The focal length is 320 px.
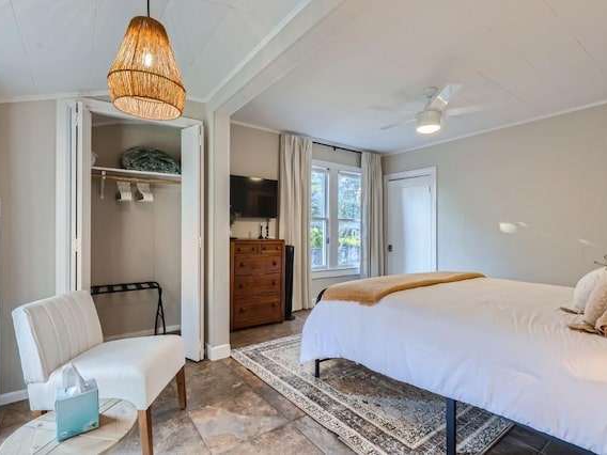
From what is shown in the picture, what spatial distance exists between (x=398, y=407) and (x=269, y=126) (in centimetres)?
353

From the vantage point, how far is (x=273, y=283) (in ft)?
13.4

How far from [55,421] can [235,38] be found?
223cm

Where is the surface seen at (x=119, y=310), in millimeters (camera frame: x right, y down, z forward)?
(-1954, 876, 3384)

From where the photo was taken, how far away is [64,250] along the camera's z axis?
7.78 ft

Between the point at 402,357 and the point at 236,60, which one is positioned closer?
the point at 402,357

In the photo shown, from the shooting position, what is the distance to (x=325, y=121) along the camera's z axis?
4.07 m

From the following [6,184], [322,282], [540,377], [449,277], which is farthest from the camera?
[322,282]

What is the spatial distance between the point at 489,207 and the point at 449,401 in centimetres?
333

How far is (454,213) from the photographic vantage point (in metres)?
4.72

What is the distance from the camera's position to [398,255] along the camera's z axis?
553 cm

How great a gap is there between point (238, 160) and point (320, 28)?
2667 millimetres

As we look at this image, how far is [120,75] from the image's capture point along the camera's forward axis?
4.26 ft

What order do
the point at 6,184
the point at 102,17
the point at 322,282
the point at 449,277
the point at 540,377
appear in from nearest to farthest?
the point at 540,377 → the point at 102,17 → the point at 6,184 → the point at 449,277 → the point at 322,282

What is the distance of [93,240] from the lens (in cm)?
322

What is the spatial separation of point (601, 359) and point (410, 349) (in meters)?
0.84

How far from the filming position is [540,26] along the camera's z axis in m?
2.17

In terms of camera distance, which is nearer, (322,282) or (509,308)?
(509,308)

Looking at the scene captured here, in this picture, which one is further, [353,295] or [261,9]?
[353,295]

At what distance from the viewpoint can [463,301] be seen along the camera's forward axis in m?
2.07

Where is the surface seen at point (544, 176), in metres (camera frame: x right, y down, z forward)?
(2.81, -0.59, 3.87)

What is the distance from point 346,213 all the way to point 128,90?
14.4ft

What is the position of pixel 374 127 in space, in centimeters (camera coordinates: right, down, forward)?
(92, -131, 426)
